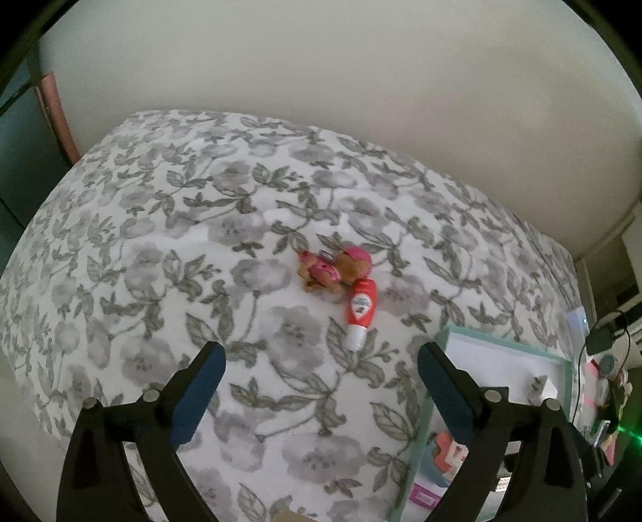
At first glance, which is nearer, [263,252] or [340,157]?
[263,252]

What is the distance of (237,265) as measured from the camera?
0.886ft

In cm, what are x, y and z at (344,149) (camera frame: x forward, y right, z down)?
(39.4, 4.3, -22.3)

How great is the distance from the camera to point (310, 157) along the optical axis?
372 mm

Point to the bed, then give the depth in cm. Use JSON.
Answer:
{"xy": [161, 249], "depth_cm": 26.5}

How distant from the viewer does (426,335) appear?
0.256 meters

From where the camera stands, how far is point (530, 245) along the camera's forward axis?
0.357m

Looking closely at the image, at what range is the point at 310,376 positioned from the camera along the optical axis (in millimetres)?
226

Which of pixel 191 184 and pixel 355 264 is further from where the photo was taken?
pixel 191 184

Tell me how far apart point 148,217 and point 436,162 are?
1.704 ft

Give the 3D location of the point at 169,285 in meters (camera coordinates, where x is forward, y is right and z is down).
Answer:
(0.248, -0.174, 0.011)

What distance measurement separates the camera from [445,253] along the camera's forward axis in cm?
30.5

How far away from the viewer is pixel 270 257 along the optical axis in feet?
0.916

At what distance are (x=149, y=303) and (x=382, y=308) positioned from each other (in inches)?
10.53

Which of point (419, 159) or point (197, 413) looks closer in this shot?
point (197, 413)

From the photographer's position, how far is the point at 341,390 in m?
0.222

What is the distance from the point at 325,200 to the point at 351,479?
0.337 metres

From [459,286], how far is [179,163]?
0.479m
